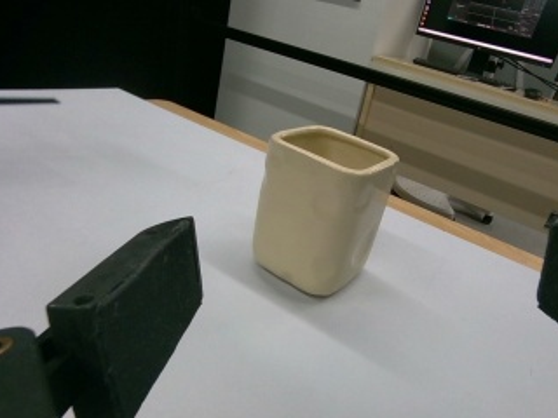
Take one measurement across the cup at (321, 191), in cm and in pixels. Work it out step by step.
Actual span ≈ 12.8 cm
Edge pixels: (293, 285), (340, 133)
Span in the image = sqrt((340 - 293)^2 + (285 - 133)^2) = 159 px
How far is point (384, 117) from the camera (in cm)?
148.9
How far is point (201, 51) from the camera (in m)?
1.53
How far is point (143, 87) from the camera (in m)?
1.45
